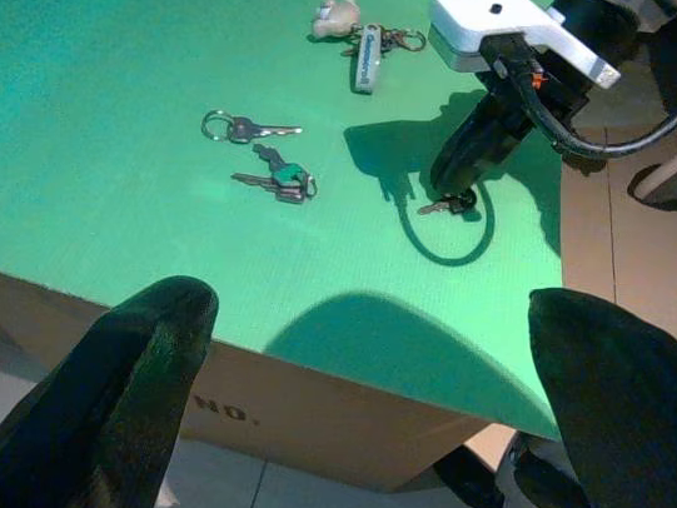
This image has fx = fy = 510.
Query: Can you estimate how far the point at (407, 292) is from the point at (561, 9), in cm? Leave out the unit.
Result: 17.1
Query: Estimate how far from the lens the point at (561, 9) is. In cm, please. Leave out the unit.
Result: 26.4
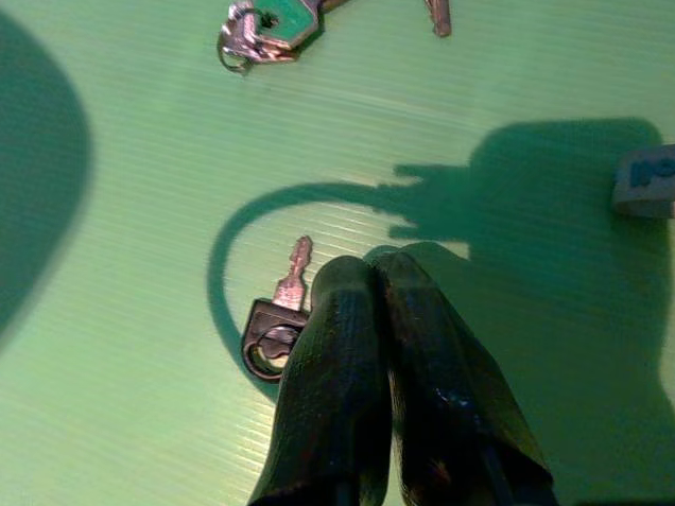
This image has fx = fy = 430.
Query: Can you estimate how far the point at (297, 225) is from the point at (569, 266), in cm? Leave out the unit.
Result: 7.5
Query: Estimate how far from the lens the point at (379, 192) is. In cm, please. Leave out the unit.
Result: 12.3
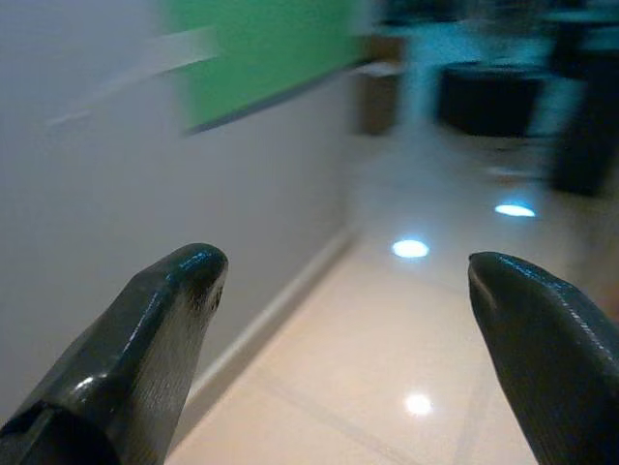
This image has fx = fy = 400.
Query: Can you estimate how far the point at (401, 425) is from the point at (333, 63), in cm? Leave out the unit.
Result: 83.4
Query: Estimate how far from the lens the point at (545, 311) is. In cm, please. Leave out the unit.
Result: 7.3
